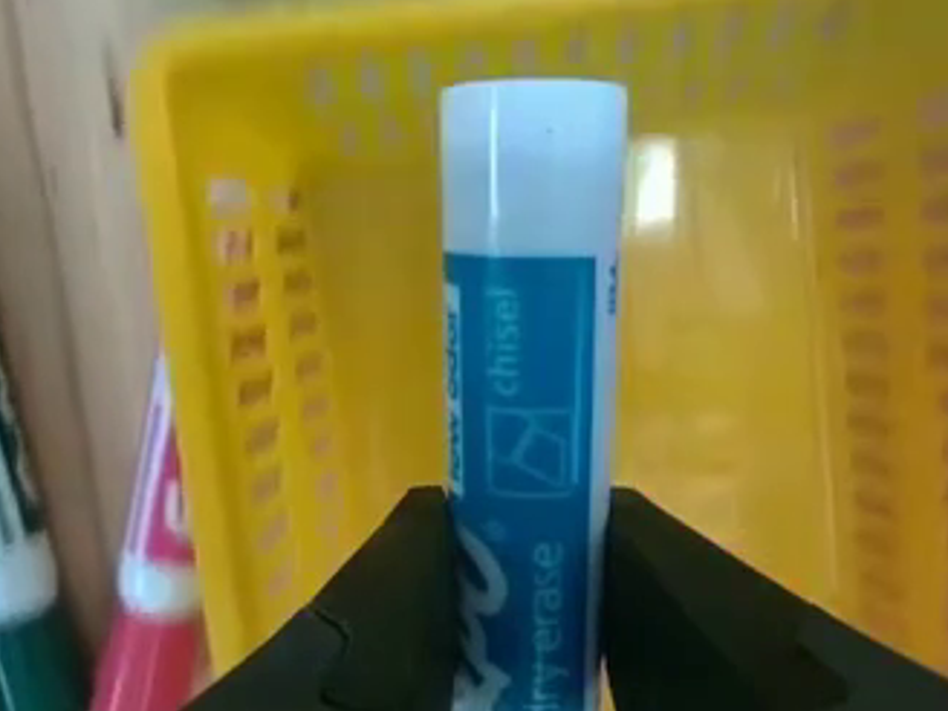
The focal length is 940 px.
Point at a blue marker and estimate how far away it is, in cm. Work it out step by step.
Position in the image: (533, 382)
Opposite edges: (449, 475), (608, 475)
Span in the image = 608 - 449 = 159 px
True span ≈ 1.5 cm
Distance from the camera = focal length · true span / span in the image = 940 · 1.5 / 159 = 8.9 cm
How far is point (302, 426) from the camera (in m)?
0.157
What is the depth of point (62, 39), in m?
0.168
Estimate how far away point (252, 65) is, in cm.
11.8
